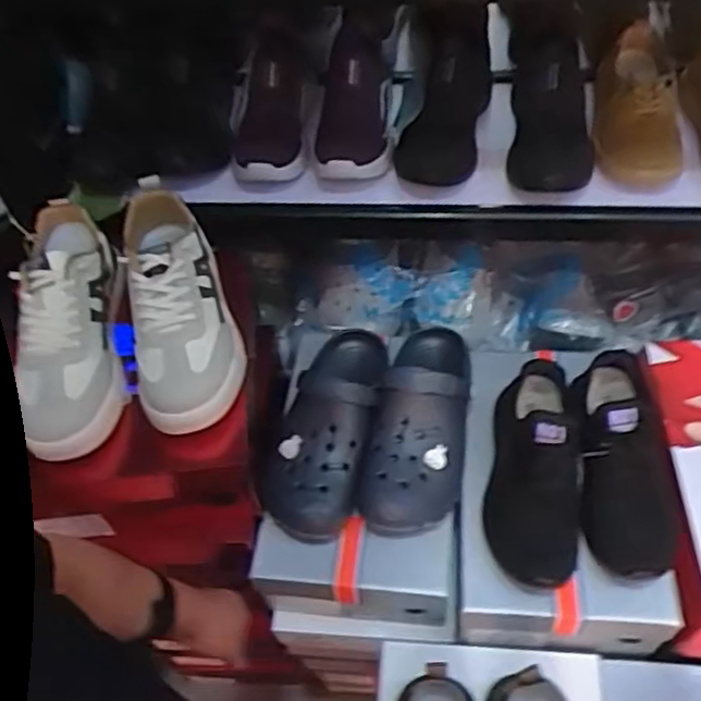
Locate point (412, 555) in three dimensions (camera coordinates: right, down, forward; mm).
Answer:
(64, 212, 749)

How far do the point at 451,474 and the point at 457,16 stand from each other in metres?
0.646

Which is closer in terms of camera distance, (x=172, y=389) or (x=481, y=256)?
(x=172, y=389)

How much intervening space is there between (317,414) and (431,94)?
0.397 metres

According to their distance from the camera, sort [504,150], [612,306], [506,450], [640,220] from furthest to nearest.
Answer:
1. [612,306]
2. [504,150]
3. [640,220]
4. [506,450]

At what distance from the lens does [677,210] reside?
80.4 cm

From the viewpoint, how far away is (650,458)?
0.699 m

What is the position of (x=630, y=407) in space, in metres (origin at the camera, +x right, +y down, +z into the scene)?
(0.273, 0.056, 0.706)

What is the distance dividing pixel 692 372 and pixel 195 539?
1.881 ft

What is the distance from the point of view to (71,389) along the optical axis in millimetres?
663

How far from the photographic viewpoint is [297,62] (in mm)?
990

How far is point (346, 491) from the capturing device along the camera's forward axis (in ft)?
2.454

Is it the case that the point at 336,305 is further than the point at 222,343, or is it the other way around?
the point at 336,305

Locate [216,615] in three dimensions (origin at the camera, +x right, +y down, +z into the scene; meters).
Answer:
(-0.123, 0.243, 0.663)

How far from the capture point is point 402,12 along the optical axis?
1007 millimetres

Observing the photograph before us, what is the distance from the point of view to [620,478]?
0.699m

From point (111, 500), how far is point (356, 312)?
394 millimetres

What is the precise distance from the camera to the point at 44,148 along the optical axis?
855 millimetres

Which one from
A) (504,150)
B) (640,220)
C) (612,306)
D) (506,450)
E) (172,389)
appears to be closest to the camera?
(172,389)

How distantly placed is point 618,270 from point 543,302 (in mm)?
119

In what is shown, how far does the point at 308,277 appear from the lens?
1.022 m

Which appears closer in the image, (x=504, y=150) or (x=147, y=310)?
(x=147, y=310)

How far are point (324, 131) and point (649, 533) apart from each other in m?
0.581
